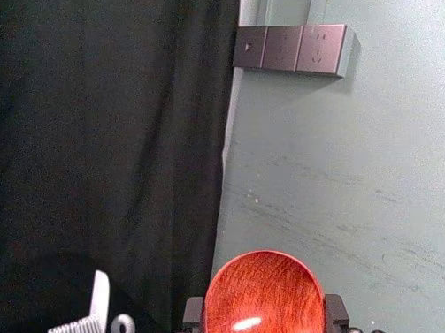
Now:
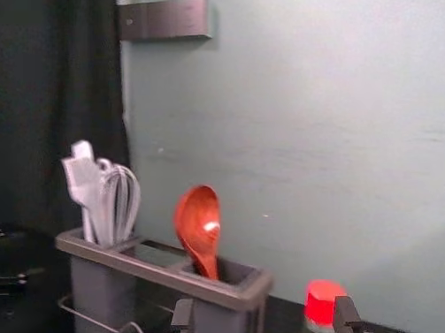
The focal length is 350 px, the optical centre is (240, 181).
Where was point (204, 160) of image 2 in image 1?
[306, 227]
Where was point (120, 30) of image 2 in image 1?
[235, 55]
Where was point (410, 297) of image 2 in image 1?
out of view
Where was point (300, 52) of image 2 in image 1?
out of view
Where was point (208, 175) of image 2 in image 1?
[307, 247]
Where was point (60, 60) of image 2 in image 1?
[163, 86]
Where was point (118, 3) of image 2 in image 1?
[239, 23]
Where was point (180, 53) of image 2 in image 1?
[299, 90]
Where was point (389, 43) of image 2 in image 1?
out of view
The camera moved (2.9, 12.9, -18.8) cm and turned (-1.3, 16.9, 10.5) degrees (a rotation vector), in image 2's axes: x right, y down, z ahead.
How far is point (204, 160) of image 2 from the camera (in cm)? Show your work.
Same point in image 1: (306, 227)
Lens distortion: small
Corrected for the turn = (306, 227) rotated by (1.3, -16.9, -10.5) degrees = (209, 215)
Parallax in y = 215 - 160 = 55 px
Pixels from centre = 215 - 181 = 34 px
Depth = (focal length × move down - pixels from centre × move ahead) / parallax = (350 × 12.9 - 34 × (-18.8)) / 55 = (4515 - (-639.2)) / 55 = 5154.2 / 55 = 93.7 cm
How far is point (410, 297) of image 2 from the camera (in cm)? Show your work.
Same point in image 1: out of view, so can't triangulate
Estimated depth ≈ 78.3 cm
